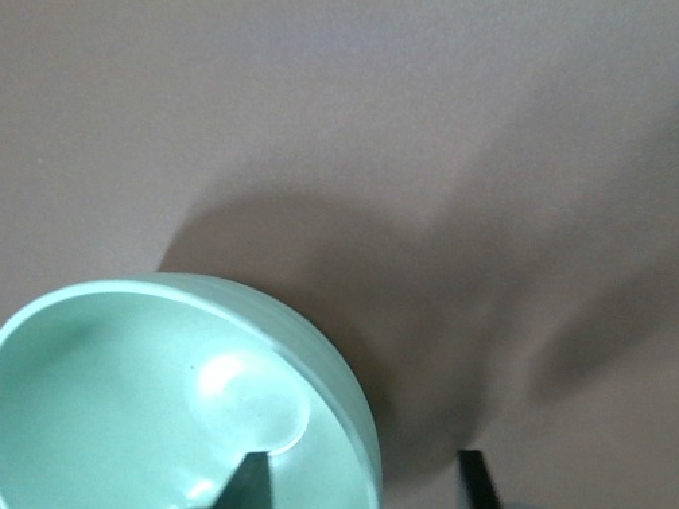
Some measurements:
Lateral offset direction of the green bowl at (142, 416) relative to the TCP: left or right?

left

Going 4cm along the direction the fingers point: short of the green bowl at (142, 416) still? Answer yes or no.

no

